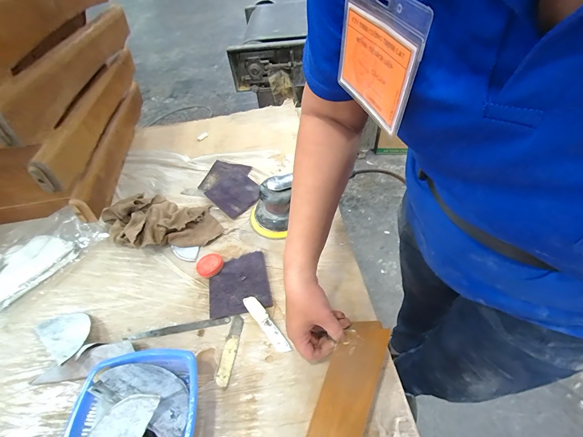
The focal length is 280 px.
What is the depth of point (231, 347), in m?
0.41
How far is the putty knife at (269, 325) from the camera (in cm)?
43.3
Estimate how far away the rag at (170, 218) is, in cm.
55.4
